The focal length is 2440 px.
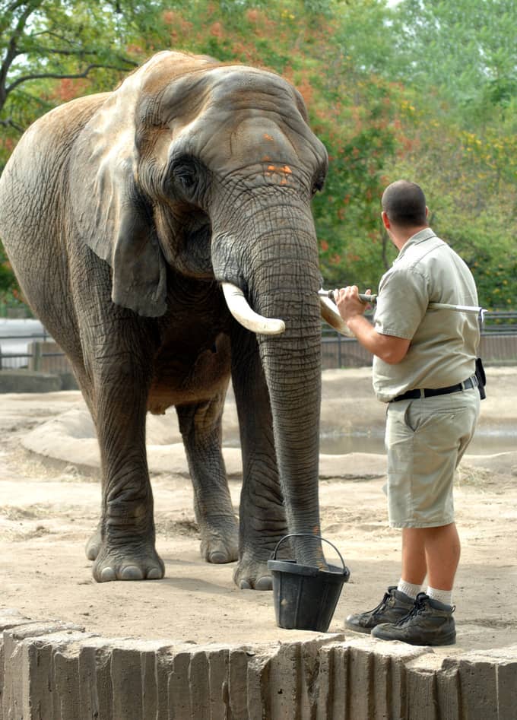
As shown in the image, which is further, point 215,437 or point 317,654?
point 215,437

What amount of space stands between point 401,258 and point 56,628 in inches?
93.7

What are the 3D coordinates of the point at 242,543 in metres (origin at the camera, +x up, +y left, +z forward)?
(-1.02, 0.09, 13.58)

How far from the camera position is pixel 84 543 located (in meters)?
16.9

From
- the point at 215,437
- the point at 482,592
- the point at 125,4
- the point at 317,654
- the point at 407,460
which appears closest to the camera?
the point at 317,654

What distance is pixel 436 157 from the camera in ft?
222

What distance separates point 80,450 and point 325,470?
11.0ft

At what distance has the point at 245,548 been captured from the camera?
1349 cm

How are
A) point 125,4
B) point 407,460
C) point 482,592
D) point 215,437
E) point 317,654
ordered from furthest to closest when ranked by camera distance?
point 125,4 → point 215,437 → point 482,592 → point 407,460 → point 317,654

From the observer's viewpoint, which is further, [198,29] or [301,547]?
[198,29]

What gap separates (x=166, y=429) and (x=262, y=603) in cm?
1937

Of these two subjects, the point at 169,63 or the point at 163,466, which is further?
the point at 163,466

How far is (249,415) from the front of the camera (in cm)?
1341

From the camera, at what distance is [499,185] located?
2625 inches

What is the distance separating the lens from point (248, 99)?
11.8 meters

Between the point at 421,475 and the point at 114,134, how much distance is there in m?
4.26

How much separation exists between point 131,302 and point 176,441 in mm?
18474

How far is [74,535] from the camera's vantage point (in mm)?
17395

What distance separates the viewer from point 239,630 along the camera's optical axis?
10.9 m

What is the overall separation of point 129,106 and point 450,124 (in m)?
59.8

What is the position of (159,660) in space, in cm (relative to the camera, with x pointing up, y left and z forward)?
(-103, 34, 835)

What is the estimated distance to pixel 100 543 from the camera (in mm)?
14921

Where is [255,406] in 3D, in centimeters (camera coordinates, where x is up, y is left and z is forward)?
(-25, 2, 1337)
